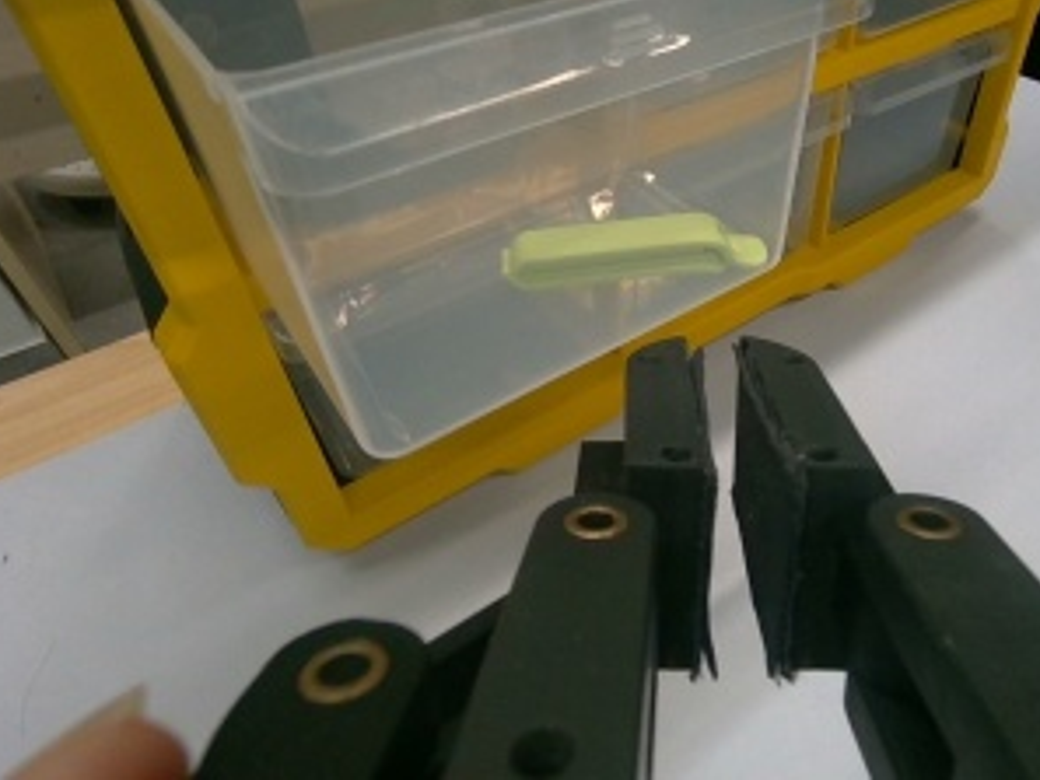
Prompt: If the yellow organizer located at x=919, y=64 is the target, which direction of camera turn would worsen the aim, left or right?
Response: left

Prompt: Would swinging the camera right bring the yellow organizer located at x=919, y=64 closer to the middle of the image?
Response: yes

